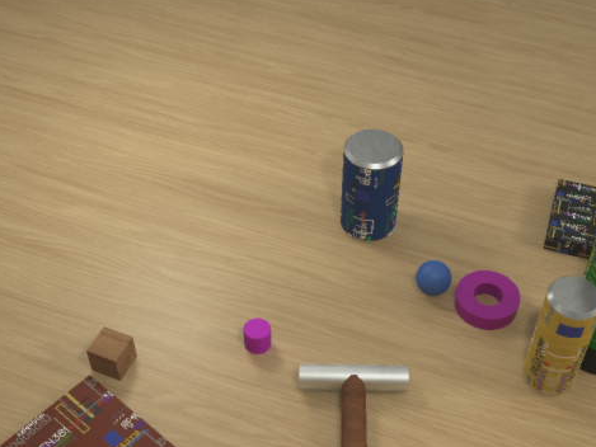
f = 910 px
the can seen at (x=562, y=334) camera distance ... 85.0 cm
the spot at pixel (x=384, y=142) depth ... 101.4 cm
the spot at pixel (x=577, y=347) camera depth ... 86.1 cm
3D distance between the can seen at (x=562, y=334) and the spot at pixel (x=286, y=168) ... 44.8 cm
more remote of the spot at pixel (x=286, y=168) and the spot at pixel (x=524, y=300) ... The spot at pixel (x=286, y=168)
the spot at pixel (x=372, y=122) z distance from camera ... 123.0 cm
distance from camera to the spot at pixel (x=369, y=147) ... 100.8 cm
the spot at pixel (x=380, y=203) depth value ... 102.9 cm
